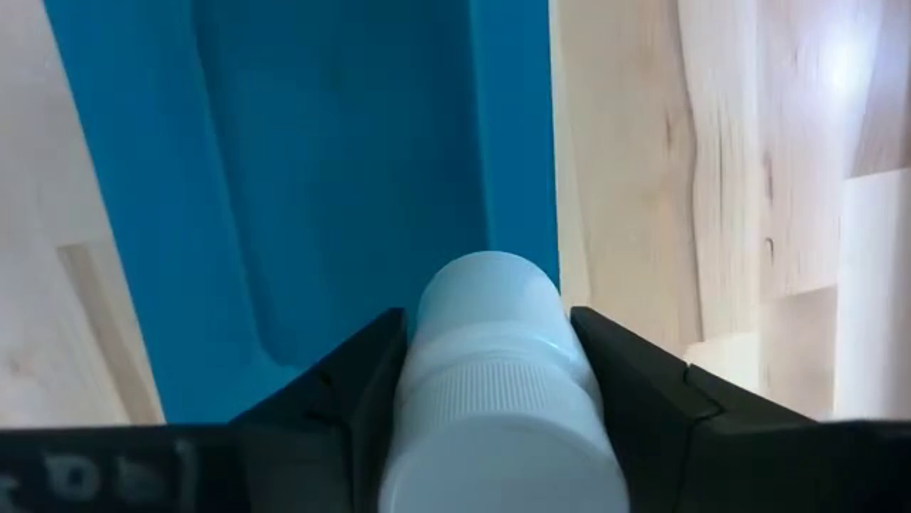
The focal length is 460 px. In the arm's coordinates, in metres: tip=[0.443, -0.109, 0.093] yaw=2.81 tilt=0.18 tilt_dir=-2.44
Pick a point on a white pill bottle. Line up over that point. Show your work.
White pill bottle: pixel (491, 385)
Going straight down, the gripper lands at: (497, 332)
Error right in the picture ≈ -0.009 m
Error up in the picture ≈ 0.008 m (as if seen from straight overhead; perspective puts the point's pixel below the landing spot)
Picture right, in the arm's axes = (cos(yaw), sin(yaw)) = (cos(2.81), sin(2.81)) = (-0.946, 0.326)
Picture up, in the arm's axes = (-sin(yaw), cos(yaw)) = (-0.326, -0.946)
Move = error right × picture right + error up × picture up = -0.009 × (-0.946, 0.326) + 0.008 × (-0.326, -0.946) = (0.006, -0.011) m
Target = tip + move = (0.443, -0.109) + (0.006, -0.011) = (0.449, -0.120) m
Length of the move = √(0.006² + (-0.011)²) = 0.013 m
Lined up already (within 0.02 m)? 0.013 < 0.02, so yes
